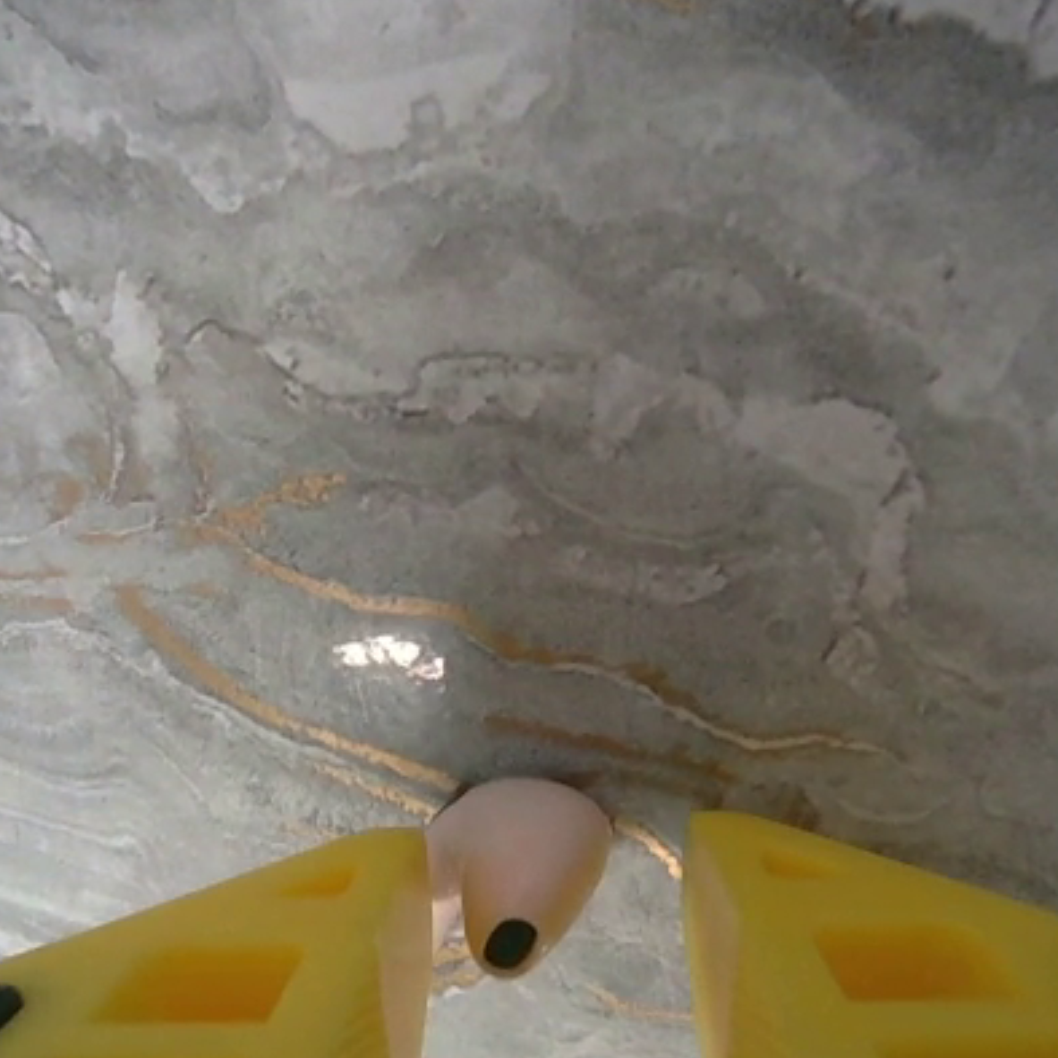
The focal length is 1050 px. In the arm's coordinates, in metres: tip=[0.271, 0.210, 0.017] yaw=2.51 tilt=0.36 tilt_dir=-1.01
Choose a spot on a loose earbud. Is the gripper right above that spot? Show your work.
Loose earbud: pixel (516, 863)
Going straight down, the gripper lands at: (555, 868)
Error right in the image ≈ -0.001 m
Error up in the image ≈ 0.005 m
Image right, in the arm's axes = (cos(yaw), sin(yaw)) = (cos(2.51), sin(2.51)) = (-0.807, 0.590)
Image up, in the arm's axes = (-sin(yaw), cos(yaw)) = (-0.590, -0.807)
Move = error right × image right + error up × image up = -0.001 × (-0.807, 0.590) + 0.005 × (-0.590, -0.807) = (-0.002, -0.005) m
Target = tip + move = (0.271, 0.210) + (-0.002, -0.005) = (0.269, 0.205) m
Distance to move = √((-0.002)² + (-0.005)²) = 0.005 m
Lined up (within 0.02 m)? 0.005 < 0.02, so yes
